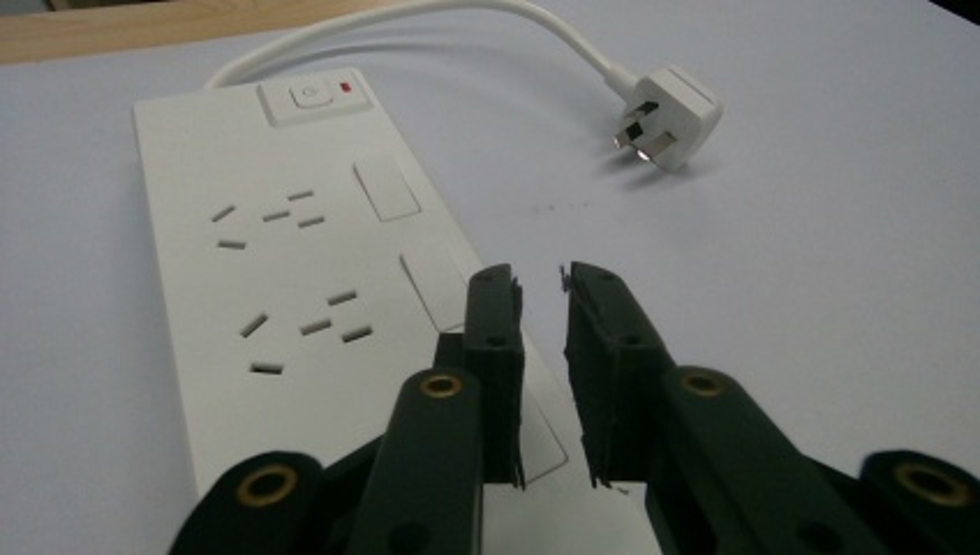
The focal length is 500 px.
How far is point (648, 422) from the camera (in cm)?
7.7
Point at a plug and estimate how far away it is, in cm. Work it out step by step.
Location: (671, 114)
Opposite edges: (640, 155), (682, 70)
Span in the image = sqrt((682 - 640)**2 + (155 - 70)**2) = 95 px
True span ~ 3.9 cm
Depth = focal length * true span / span in the image = 500 * 3.9 / 95 = 20.5 cm
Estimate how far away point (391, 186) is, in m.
0.167
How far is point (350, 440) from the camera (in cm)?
11.4
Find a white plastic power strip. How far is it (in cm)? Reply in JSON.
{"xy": [317, 260], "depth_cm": 14.5}
